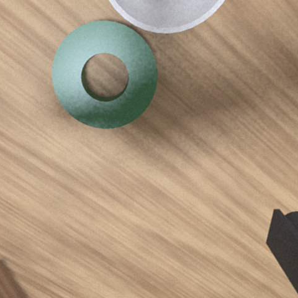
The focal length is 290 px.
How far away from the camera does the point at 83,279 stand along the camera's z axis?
0.886ft

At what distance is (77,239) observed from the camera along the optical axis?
0.26m

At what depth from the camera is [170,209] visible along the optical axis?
252 mm

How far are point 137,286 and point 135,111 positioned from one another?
175 mm

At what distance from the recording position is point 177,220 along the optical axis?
256 mm

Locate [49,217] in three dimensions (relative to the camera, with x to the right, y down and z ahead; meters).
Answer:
(-0.086, 0.059, 0.245)

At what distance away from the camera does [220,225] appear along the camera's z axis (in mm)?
262

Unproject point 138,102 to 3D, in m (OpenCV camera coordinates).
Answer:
(-0.008, -0.032, 0.200)

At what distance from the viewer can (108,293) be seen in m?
0.28

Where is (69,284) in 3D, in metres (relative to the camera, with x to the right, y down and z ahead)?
(-0.075, 0.129, 0.271)

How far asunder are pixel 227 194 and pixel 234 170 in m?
0.02

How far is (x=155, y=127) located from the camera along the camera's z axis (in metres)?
0.23

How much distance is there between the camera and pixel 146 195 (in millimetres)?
246

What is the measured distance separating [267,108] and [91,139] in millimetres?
138

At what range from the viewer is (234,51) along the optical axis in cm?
21.3

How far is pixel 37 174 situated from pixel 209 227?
0.15m
